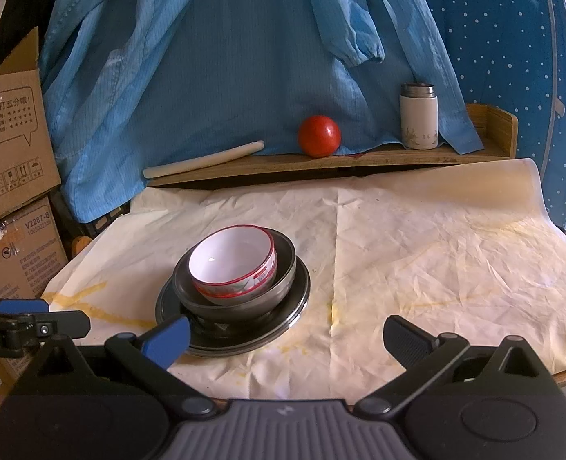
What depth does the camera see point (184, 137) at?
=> 54.3 cm.
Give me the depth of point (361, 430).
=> 4.5 cm.
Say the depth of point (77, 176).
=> 40.6 cm.
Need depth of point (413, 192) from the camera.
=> 46.4 cm.
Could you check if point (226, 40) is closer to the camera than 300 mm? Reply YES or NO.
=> NO.
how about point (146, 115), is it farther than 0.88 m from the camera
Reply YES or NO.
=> NO.
